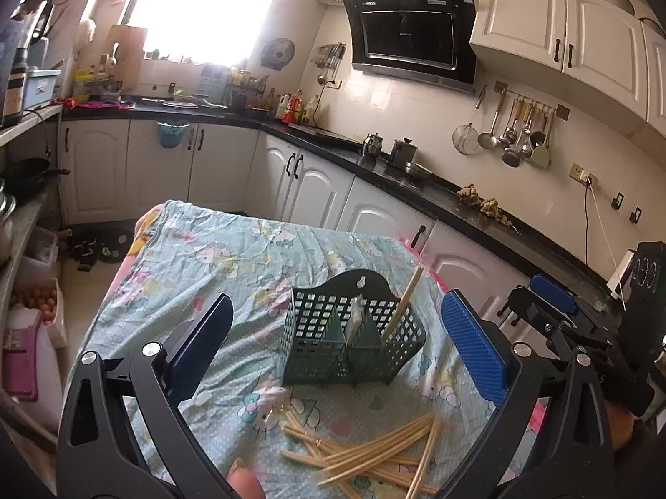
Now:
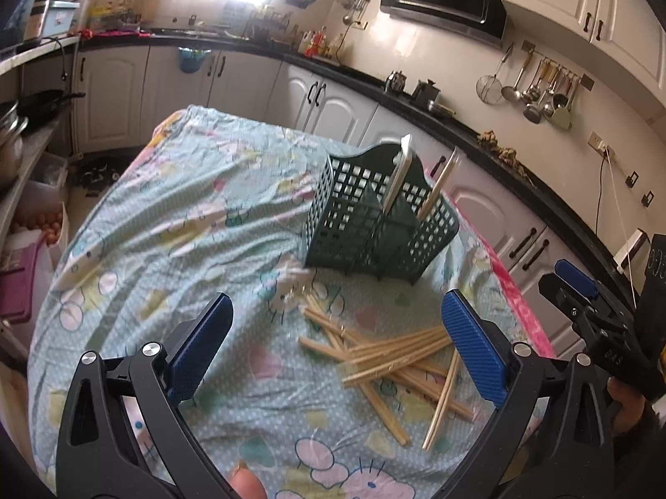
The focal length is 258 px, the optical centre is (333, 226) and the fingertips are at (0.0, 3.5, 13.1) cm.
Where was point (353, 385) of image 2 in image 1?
[330, 485]
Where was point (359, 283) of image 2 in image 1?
[334, 393]
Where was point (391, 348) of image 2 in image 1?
[364, 451]
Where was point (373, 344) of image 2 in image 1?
[347, 451]
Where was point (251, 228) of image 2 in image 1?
[231, 351]
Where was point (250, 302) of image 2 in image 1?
[236, 426]
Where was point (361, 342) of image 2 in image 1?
[335, 450]
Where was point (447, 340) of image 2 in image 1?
[420, 432]
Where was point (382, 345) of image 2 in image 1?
[356, 450]
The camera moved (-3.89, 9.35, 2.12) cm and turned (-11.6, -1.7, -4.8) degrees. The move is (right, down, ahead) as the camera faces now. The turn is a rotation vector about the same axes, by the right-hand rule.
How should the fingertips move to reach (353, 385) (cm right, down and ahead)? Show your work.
In image 1: (330, 485)
Lens distortion: too large to triangulate
Estimated depth ≈ 21.2 cm
Right of the camera ≈ 2.0 cm
Down from the camera ≈ 15.2 cm
Offset = (right, down, depth) - fingertips = (2.0, 15.2, 21.2) - (0.0, 3.5, 13.1) = (2.0, 11.7, 8.1) cm
Between the fingers? no
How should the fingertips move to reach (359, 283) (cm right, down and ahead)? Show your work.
In image 1: (334, 393)
Lens distortion: too large to triangulate
Estimated depth ≈ 32.3 cm
Right of the camera ≈ 3.3 cm
Down from the camera ≈ 7.3 cm
Offset = (right, down, depth) - fingertips = (3.3, 7.3, 32.3) - (0.0, 3.5, 13.1) = (3.3, 3.8, 19.2) cm
Between the fingers? no
